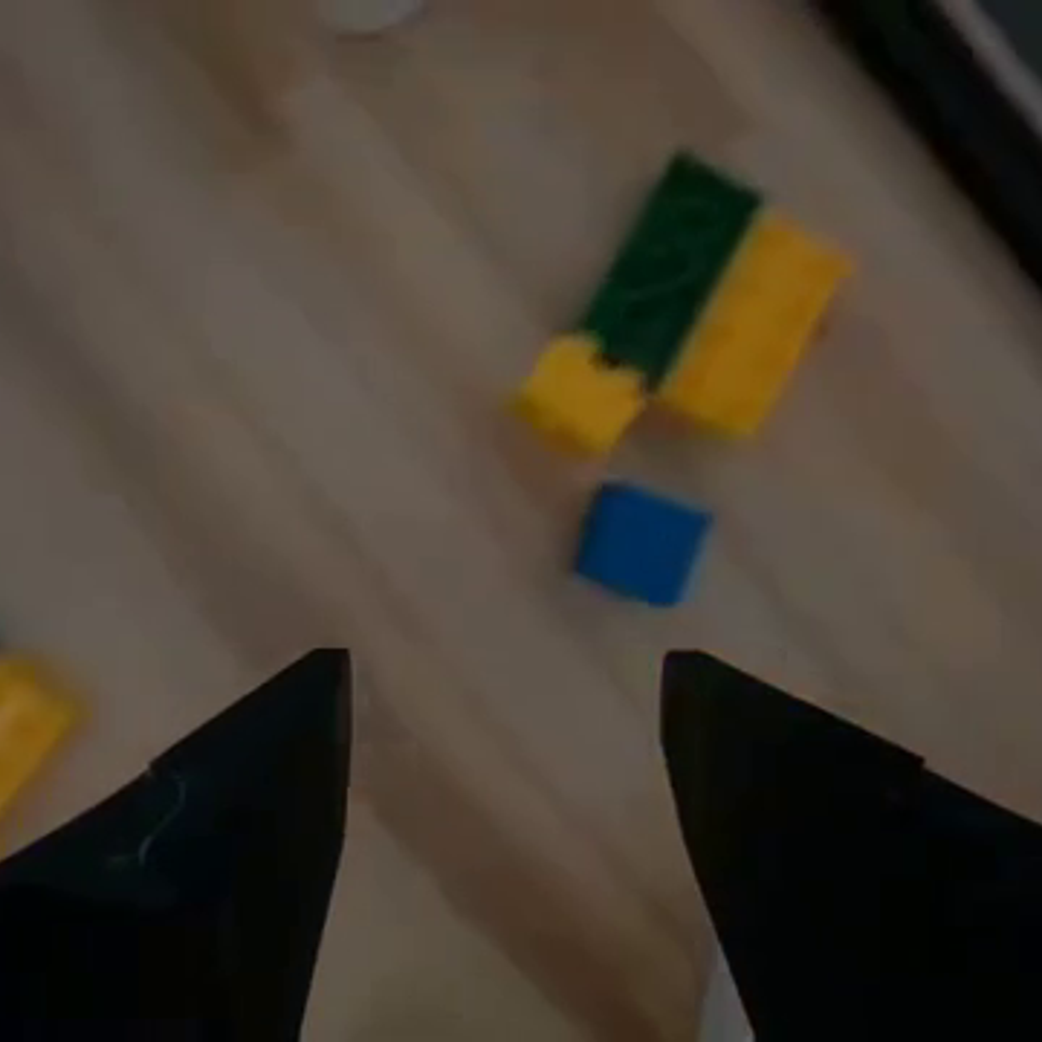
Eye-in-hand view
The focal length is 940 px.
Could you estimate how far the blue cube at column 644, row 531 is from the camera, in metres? Approx. 0.272m
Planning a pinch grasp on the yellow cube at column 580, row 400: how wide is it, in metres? Approx. 0.031m
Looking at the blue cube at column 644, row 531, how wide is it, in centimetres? Approx. 3.2cm
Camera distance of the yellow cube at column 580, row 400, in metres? Approx. 0.269m
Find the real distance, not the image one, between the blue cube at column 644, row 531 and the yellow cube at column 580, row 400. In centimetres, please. Approx. 4.2cm
